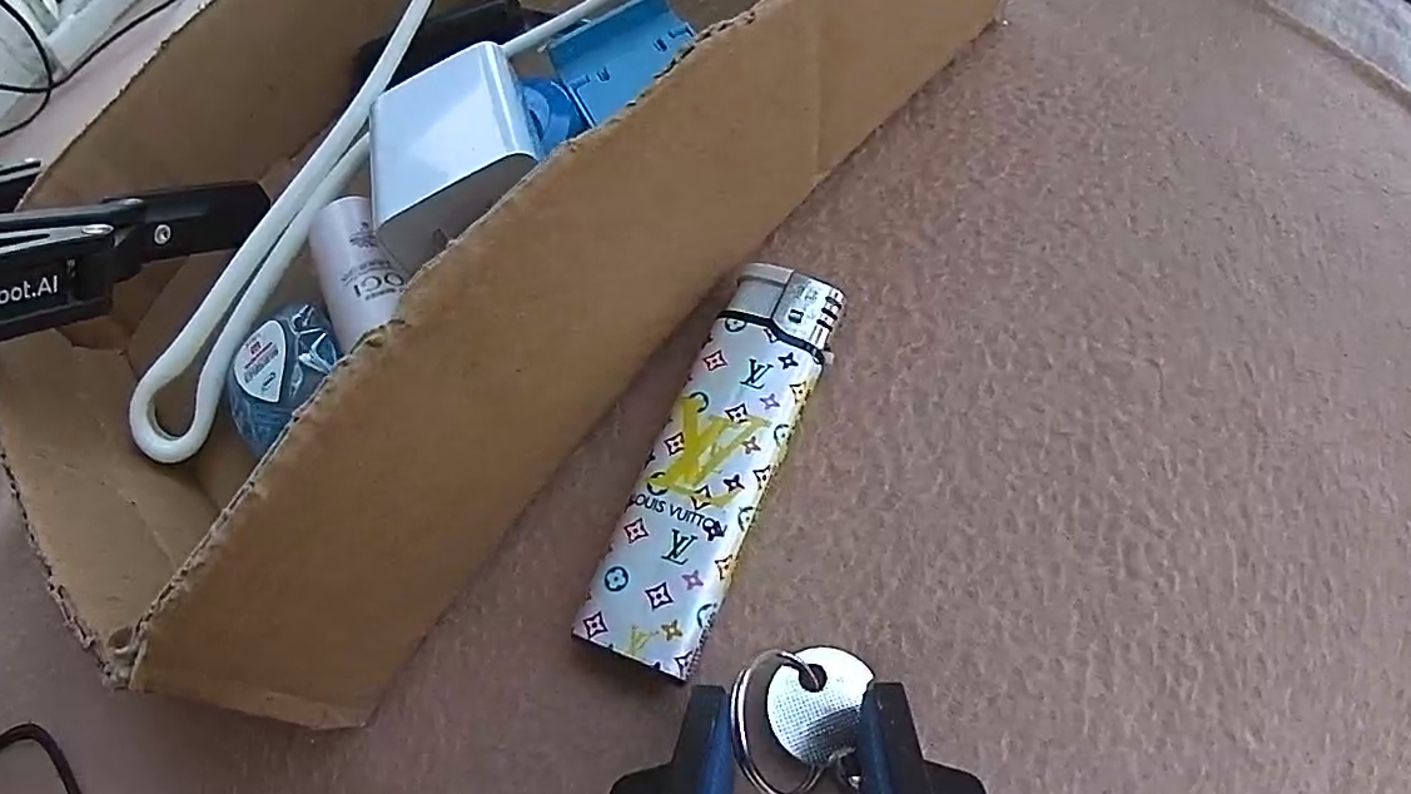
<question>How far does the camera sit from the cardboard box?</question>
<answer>roughly 114 mm</answer>
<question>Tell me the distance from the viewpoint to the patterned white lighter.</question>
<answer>roughly 134 mm</answer>
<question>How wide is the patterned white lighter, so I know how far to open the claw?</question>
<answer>roughly 22 mm</answer>
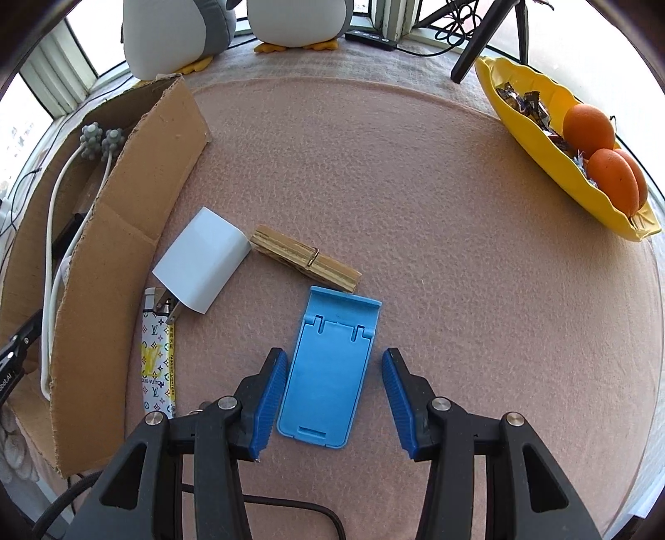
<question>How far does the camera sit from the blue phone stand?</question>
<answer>roughly 117 mm</answer>
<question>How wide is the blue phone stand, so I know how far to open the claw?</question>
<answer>roughly 35 mm</answer>
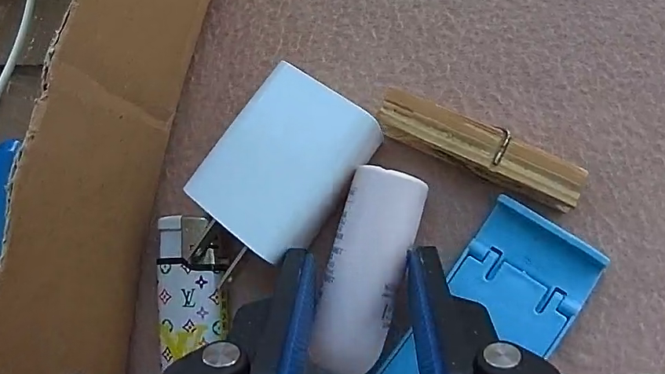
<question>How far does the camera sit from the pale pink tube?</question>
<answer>roughly 112 mm</answer>
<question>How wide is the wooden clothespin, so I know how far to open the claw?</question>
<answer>roughly 14 mm</answer>
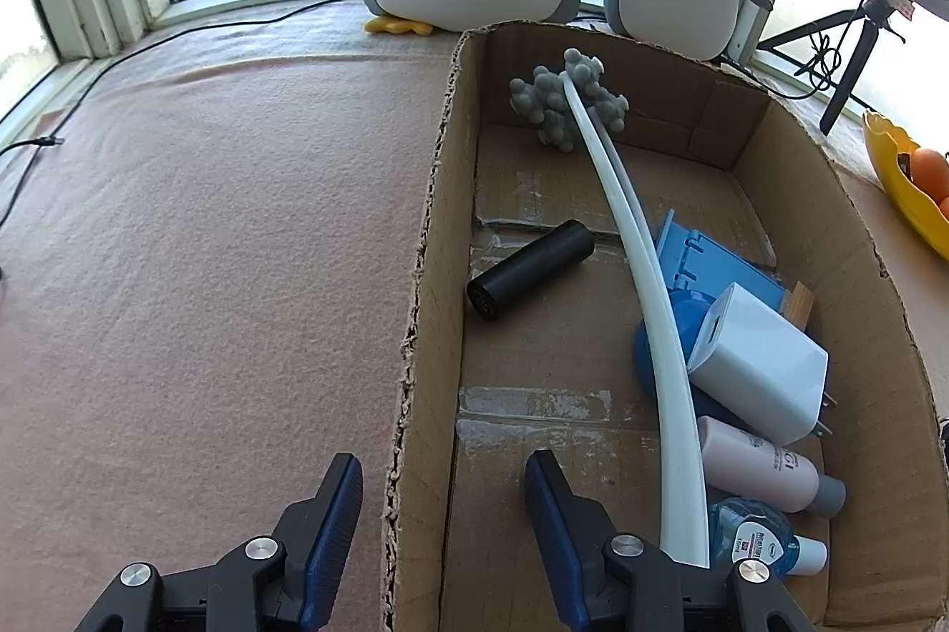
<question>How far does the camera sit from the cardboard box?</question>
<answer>roughly 91 mm</answer>
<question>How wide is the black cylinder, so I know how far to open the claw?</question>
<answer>roughly 15 mm</answer>
